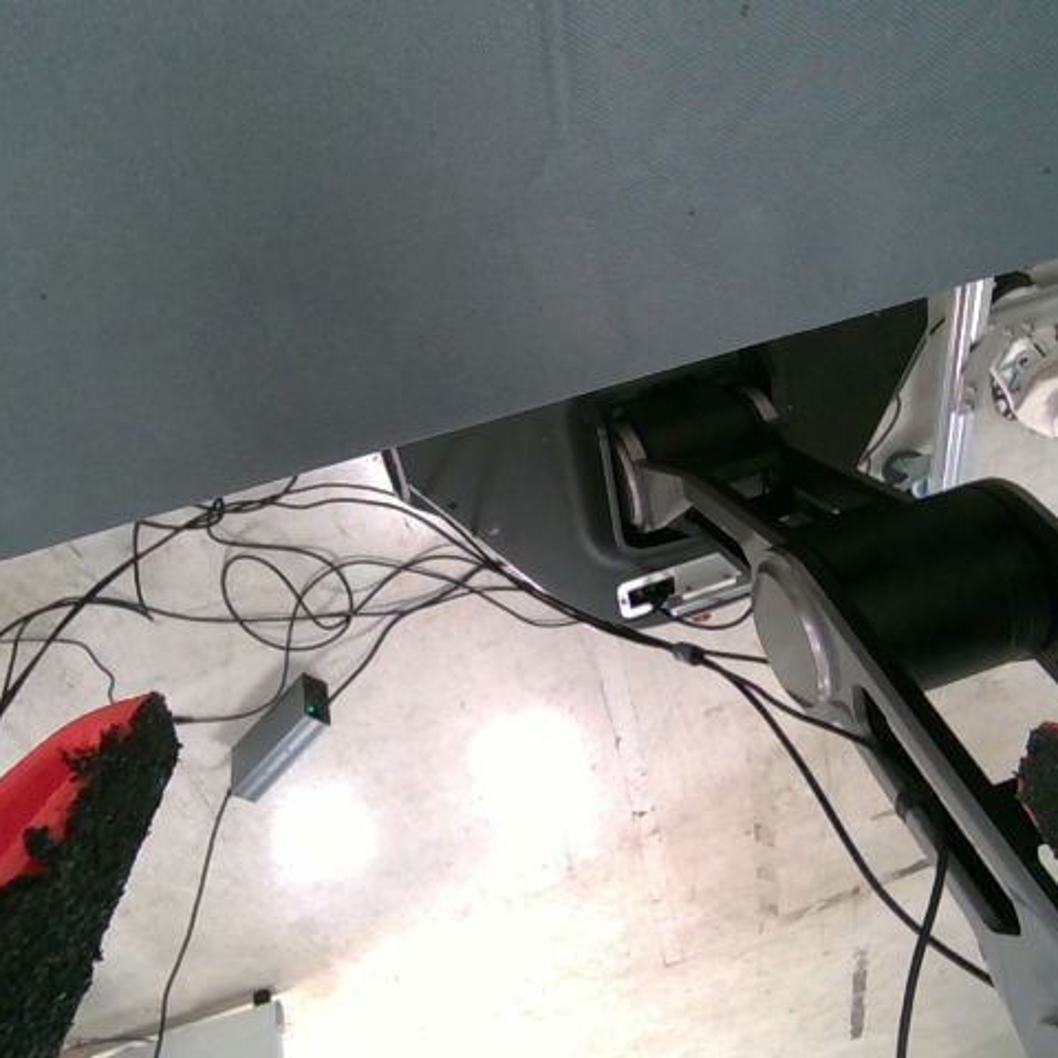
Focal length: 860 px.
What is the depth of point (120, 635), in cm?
121.1
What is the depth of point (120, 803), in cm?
8.2
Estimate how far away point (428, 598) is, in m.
1.314
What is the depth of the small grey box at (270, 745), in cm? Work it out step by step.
Physical size: about 23.9 cm
Endpoints: (229, 791), (326, 685)
Size in pixels = sqrt((326 - 229)^2 + (791 - 685)^2) = 144 px
Depth = focal length * physical size / size in pixels = 860 * 23.9 / 144 = 142.7 cm
